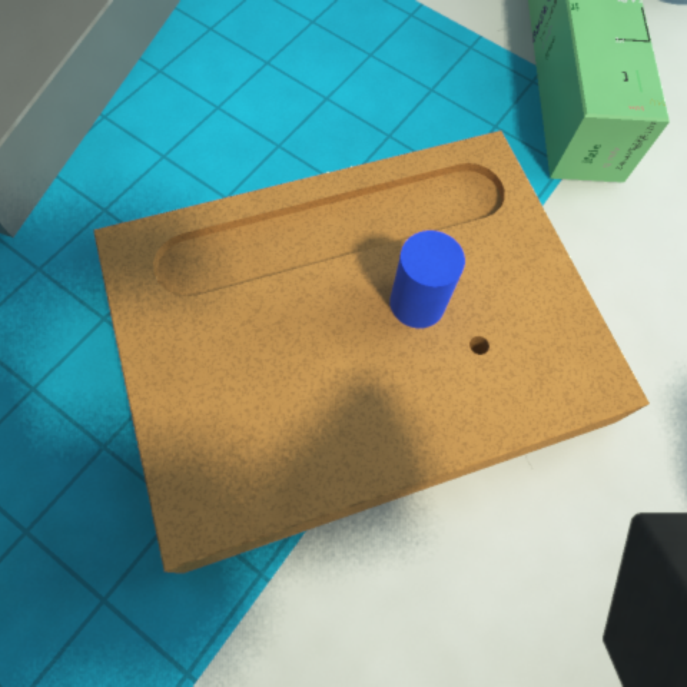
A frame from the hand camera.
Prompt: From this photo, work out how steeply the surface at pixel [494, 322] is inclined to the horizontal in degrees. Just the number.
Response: 0

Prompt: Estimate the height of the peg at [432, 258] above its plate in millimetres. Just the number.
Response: 27

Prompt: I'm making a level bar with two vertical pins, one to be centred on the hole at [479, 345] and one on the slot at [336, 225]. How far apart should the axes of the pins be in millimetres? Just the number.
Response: 60

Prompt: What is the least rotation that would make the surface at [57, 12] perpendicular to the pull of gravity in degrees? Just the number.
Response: 0

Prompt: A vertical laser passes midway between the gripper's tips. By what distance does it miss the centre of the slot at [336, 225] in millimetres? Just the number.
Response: 108

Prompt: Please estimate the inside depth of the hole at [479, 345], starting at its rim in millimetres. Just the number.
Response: 8

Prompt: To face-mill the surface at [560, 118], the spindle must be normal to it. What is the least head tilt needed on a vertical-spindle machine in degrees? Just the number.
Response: 90

